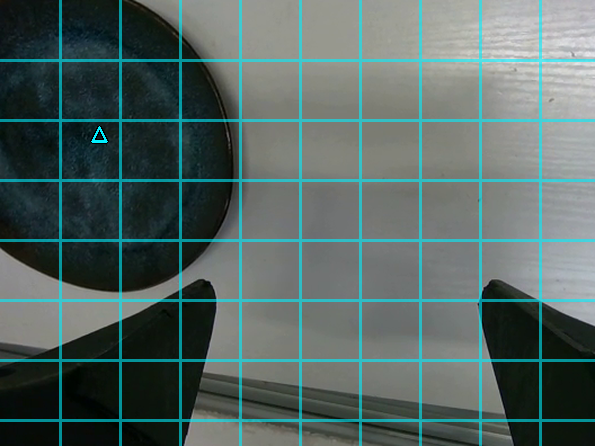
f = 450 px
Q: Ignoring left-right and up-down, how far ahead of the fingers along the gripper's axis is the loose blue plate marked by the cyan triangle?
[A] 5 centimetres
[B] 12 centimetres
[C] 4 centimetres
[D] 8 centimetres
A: B
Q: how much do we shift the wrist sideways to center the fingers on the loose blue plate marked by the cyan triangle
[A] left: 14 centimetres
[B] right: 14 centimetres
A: A
